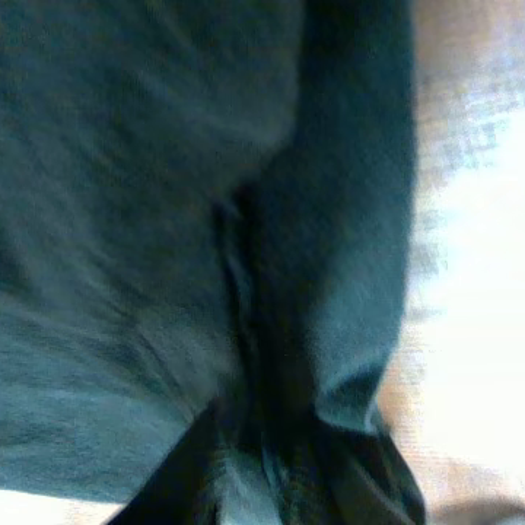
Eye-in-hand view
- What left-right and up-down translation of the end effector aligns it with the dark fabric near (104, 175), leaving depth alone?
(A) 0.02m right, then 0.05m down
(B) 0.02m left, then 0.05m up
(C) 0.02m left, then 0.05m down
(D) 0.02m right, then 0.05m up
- B
